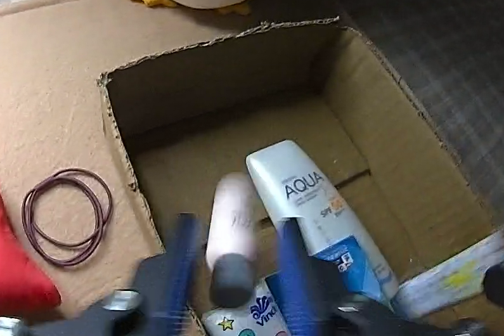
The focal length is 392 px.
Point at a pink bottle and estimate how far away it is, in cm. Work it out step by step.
Pixel: (232, 231)
Edges: (207, 240), (256, 241)
Span in pixels = √((256 - 207)² + (241 - 240)²) = 49 px
Actual span ≈ 1.5 cm
Depth = focal length · actual span / span in pixels = 392 · 1.5 / 49 = 12.0 cm
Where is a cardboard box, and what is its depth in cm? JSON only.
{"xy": [415, 113], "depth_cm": 22.9}
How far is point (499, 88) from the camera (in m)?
0.397
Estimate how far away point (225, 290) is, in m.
0.107
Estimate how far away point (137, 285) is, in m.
0.087
